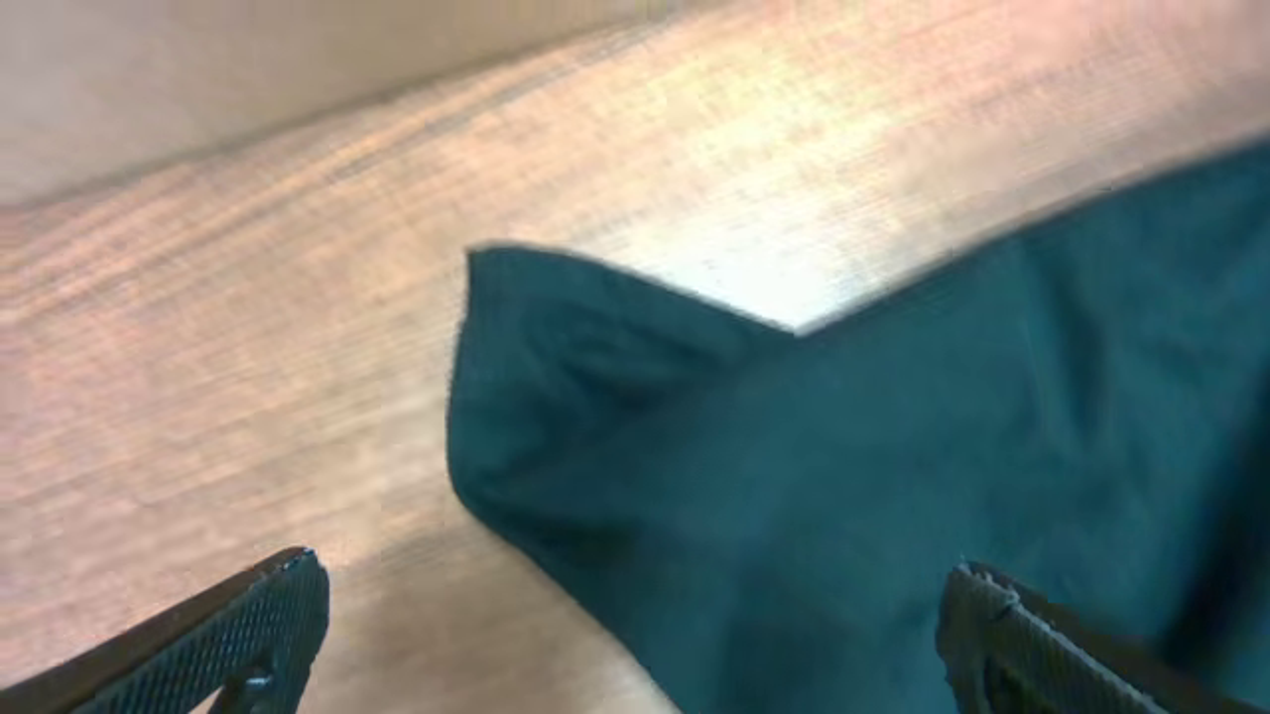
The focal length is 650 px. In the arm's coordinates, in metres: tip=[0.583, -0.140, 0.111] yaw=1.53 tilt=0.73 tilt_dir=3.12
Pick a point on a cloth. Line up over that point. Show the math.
Cloth: at (747, 476)
Going straight down, the gripper lands at: (639, 561)
Offset right in the picture ≈ 0.035 m
Offset up in the picture ≈ 0.027 m
Picture right, in the arm's axes = (cos(yaw), sin(yaw)) = (cos(1.53), sin(1.53)) = (0.041, 0.999)
Picture up, in the arm's axes = (-sin(yaw), cos(yaw)) = (-0.999, 0.041)
Move = offset right * picture right + offset up * picture up = 0.035 * (0.041, 0.999) + 0.027 * (-0.999, 0.041) = (-0.026, 0.036) m
Target = tip + move = (0.583, -0.140) + (-0.026, 0.036) = (0.557, -0.104) m
Length of the move = sqrt((-0.026)^2 + 0.036^2) = 0.044 m
Lined up to begin with (within 0.02 m)? 0.044 >= 0.02, so no
